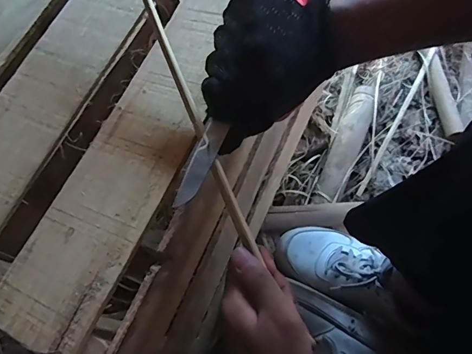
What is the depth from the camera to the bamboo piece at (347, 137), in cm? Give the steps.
Edge pixels: (368, 86), (322, 202)
True size across the view ≈ 25.0 cm
Size in the image = √((368 - 322)² + (202 - 86)²) = 125 px
Focal length ≈ 400 px
Depth = focal length · true size / size in the image = 400 · 25.0 / 125 = 80.0 cm
